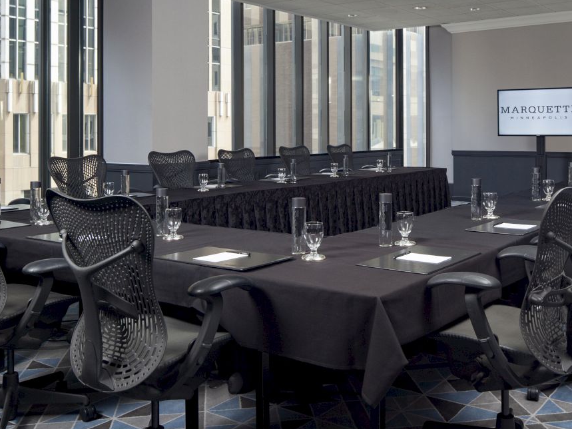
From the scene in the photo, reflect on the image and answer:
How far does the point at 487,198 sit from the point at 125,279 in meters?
2.48

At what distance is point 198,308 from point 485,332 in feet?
3.16

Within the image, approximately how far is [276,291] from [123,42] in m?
5.66

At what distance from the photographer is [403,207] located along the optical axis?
7.52 metres

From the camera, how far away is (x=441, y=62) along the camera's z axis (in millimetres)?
11602

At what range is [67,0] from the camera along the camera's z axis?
7.93 metres

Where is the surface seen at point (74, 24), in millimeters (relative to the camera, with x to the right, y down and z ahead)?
(-2457, -2204, 7990)

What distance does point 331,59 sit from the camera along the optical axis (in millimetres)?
11041

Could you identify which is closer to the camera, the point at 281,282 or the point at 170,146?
the point at 281,282

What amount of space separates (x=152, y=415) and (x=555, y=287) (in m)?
1.40

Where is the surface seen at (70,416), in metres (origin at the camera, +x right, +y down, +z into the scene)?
(-0.92, 0.86, 2.97)

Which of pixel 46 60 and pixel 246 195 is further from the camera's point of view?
pixel 46 60

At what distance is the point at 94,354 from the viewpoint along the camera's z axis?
6.76ft

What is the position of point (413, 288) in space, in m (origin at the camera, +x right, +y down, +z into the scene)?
(0.40, 0.23, 2.22)

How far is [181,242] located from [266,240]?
1.23ft

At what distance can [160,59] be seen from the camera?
23.4 ft

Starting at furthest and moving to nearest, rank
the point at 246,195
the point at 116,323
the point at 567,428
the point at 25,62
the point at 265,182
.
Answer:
the point at 25,62
the point at 265,182
the point at 246,195
the point at 567,428
the point at 116,323

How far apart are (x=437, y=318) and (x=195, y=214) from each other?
8.98ft

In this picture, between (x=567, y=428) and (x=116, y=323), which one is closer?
(x=116, y=323)

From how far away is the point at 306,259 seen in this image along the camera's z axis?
2625 millimetres

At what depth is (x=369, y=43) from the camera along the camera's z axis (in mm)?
11850

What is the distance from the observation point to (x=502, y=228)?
342 cm

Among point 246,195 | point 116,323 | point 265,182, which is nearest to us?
point 116,323
